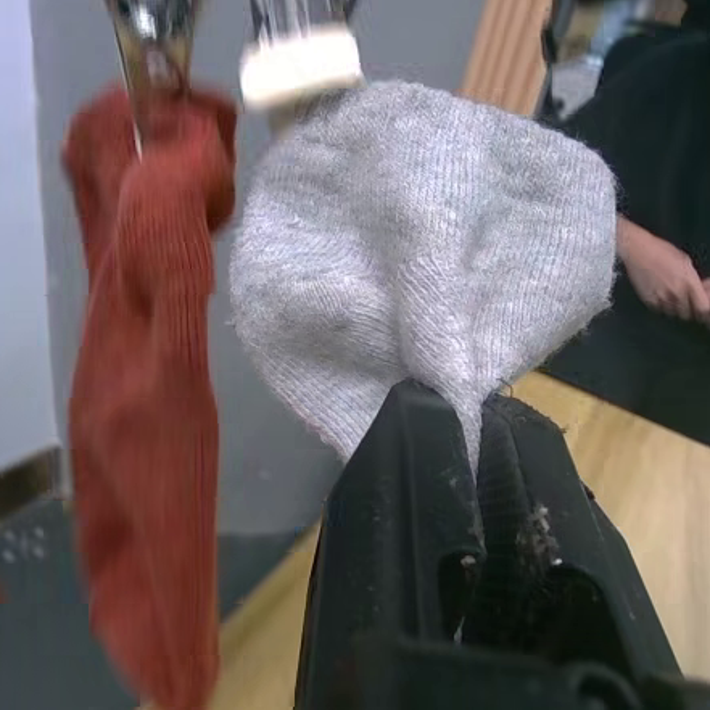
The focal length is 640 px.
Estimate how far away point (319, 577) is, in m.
0.067
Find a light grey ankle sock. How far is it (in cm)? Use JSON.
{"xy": [427, 235], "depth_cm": 9.5}
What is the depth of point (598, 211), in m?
0.113
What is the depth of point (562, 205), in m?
0.110
